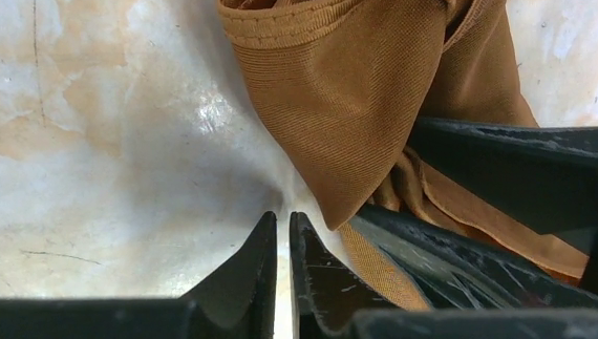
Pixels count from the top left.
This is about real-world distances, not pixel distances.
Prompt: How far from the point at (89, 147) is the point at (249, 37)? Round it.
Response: ~5 centimeters

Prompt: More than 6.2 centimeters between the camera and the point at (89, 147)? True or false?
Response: true

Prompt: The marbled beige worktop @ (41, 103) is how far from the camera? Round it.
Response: ~10 centimeters

